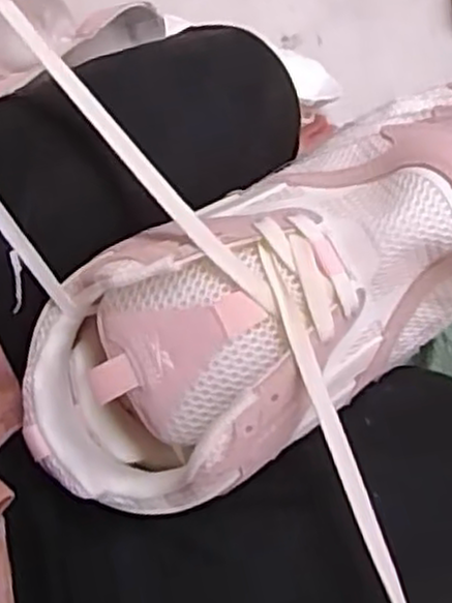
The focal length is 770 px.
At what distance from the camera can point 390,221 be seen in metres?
0.338

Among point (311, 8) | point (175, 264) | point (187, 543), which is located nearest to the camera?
point (175, 264)

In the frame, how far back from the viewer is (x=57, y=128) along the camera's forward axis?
35.5 cm

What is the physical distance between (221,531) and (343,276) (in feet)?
0.418

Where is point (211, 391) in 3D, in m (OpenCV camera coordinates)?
(-0.006, 0.038, 0.334)

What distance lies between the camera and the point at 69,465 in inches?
13.51

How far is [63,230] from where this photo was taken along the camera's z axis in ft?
1.183

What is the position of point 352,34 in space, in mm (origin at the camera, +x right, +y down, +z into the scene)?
(139, -293, 828)

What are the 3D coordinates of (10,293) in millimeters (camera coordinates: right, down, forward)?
(-101, -4, 360)

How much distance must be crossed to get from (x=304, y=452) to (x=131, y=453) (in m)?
0.083

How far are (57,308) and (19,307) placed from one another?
1.9cm

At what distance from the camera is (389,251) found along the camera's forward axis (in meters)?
0.338

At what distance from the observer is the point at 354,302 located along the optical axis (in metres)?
0.340

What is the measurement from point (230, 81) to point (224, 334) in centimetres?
13.6

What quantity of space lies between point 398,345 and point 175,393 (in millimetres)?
117

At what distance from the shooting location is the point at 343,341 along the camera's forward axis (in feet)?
1.132

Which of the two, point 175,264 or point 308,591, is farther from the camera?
point 308,591

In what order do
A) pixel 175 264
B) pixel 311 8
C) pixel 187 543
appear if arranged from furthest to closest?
pixel 311 8, pixel 187 543, pixel 175 264

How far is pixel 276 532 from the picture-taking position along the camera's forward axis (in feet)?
1.175

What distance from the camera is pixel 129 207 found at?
1.200 ft

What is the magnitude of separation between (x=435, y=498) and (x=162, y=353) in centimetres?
14.8

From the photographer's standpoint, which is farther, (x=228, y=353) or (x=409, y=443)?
(x=409, y=443)
